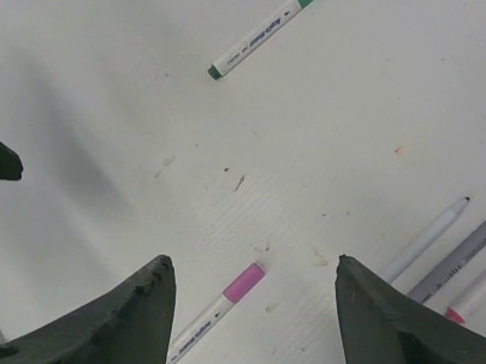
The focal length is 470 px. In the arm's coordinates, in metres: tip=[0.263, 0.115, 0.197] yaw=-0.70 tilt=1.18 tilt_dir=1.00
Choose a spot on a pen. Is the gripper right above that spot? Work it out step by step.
Pen: at (457, 258)
Where the gripper would land: (337, 308)
Error right in the picture ≈ 0.078 m
Error up in the picture ≈ 0.028 m
Picture right, in the arm's axes = (cos(yaw), sin(yaw)) = (cos(-0.70), sin(-0.70)) = (0.765, -0.644)
Picture up, in the arm's axes = (-sin(yaw), cos(yaw)) = (0.644, 0.765)
Move = error right × picture right + error up × picture up = 0.078 × (0.765, -0.644) + 0.028 × (0.644, 0.765) = (0.078, -0.029) m
Goal = tip + move = (0.263, 0.115) + (0.078, -0.029) = (0.341, 0.086) m
Length of the move = √(0.078² + (-0.029)²) = 0.083 m
Lined up (within 0.02 m)? 0.083 ≥ 0.02, so no
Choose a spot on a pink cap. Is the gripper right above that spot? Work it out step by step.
Pink cap: at (252, 274)
Where the gripper would land: (337, 308)
Error right in the picture ≈ -0.059 m
Error up in the picture ≈ 0.025 m
Picture right, in the arm's axes = (cos(yaw), sin(yaw)) = (cos(-0.70), sin(-0.70)) = (0.765, -0.644)
Picture up, in the arm's axes = (-sin(yaw), cos(yaw)) = (0.644, 0.765)
Move = error right × picture right + error up × picture up = -0.059 × (0.765, -0.644) + 0.025 × (0.644, 0.765) = (-0.029, 0.057) m
Goal = tip + move = (0.263, 0.115) + (-0.029, 0.057) = (0.234, 0.172) m
Length of the move = √((-0.029)² + 0.057²) = 0.064 m
Lined up (within 0.02 m)? 0.064 ≥ 0.02, so no
